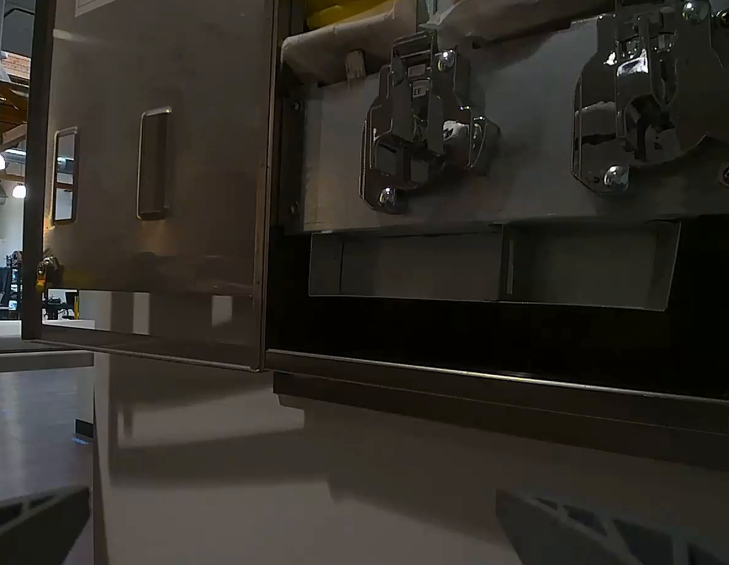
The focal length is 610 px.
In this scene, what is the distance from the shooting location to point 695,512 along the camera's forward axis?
29.2cm

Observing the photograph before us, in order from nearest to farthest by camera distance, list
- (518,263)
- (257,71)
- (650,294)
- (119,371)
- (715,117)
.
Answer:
(715,117)
(650,294)
(518,263)
(257,71)
(119,371)

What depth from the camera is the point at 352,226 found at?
380mm

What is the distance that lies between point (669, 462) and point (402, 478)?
0.16 metres

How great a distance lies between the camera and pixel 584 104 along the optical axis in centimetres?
29.3

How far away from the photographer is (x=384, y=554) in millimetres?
396

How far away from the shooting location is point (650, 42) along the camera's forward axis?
0.27 meters

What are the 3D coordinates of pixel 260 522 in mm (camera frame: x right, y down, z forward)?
(-82, 194, 467)

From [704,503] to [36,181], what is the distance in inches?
23.72

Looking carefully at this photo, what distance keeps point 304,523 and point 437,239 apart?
24.1cm

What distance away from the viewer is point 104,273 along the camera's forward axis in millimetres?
506

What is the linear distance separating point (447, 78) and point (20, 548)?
31.1 cm

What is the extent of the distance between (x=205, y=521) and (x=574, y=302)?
376 millimetres

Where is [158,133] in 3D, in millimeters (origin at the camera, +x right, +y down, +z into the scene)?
(-165, -124, 479)

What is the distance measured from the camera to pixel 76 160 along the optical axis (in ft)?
1.74

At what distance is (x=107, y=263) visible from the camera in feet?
1.66

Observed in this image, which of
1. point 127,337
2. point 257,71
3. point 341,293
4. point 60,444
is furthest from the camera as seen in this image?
point 60,444

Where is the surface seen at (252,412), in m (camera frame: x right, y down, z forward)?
(-0.089, 0.105, 0.477)

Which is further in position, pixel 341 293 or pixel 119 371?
pixel 119 371

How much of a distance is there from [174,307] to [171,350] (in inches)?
1.73

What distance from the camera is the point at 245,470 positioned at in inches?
18.88

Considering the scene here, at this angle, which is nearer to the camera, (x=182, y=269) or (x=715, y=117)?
(x=715, y=117)
